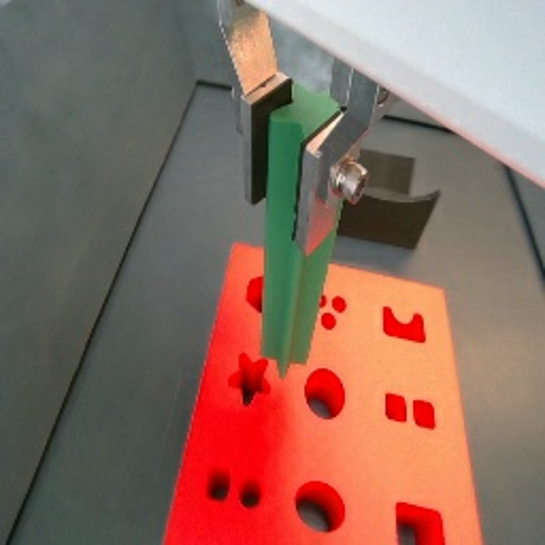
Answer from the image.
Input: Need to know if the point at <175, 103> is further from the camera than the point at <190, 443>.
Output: Yes
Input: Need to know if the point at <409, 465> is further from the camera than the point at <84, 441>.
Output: No
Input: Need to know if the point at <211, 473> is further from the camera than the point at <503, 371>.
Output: No
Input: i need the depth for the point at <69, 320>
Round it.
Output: I'd say 33 cm.
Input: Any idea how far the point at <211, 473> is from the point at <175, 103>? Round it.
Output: Approximately 44 cm.
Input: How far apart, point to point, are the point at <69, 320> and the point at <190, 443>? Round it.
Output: Approximately 17 cm.
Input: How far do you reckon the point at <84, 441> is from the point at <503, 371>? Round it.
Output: 44 cm
